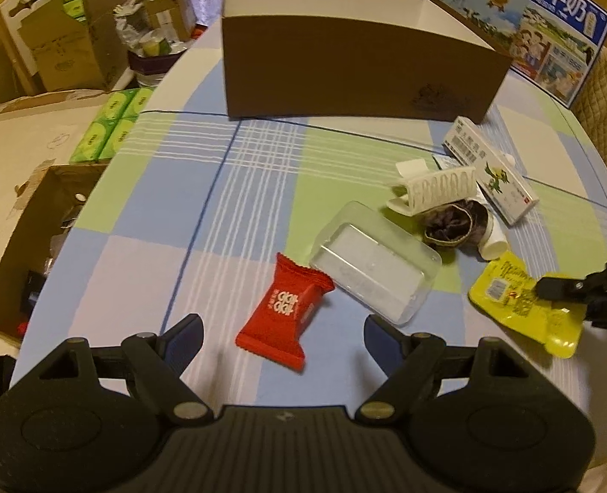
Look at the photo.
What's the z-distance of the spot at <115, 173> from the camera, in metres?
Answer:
0.27 m.
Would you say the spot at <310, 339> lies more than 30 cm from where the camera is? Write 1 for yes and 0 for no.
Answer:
0
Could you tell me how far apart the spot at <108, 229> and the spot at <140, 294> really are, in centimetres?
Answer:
My estimate is 7 cm.
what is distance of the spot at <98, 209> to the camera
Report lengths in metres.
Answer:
It's roughly 0.24 m from the lens.
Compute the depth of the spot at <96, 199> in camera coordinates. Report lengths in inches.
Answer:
Its depth is about 10 in.
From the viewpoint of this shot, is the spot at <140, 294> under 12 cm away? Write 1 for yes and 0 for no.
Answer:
0
